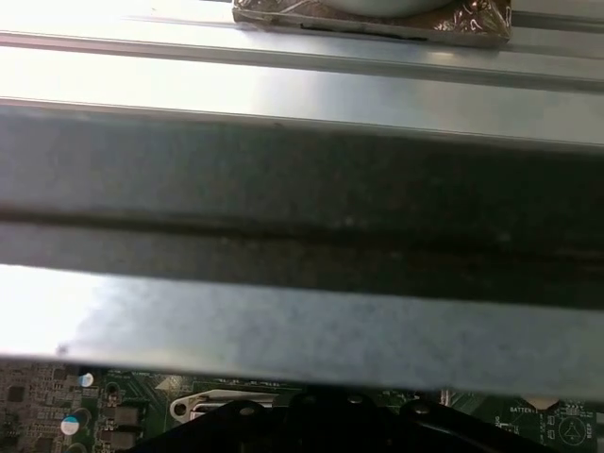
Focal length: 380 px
The distance between the lens and the spot at pixel (342, 30) is 21.7 cm.
The spot at pixel (106, 372) and the spot at pixel (411, 33) sit about 23.9 cm from each other.
The spot at pixel (524, 133) is at a depth of 21.1 cm.
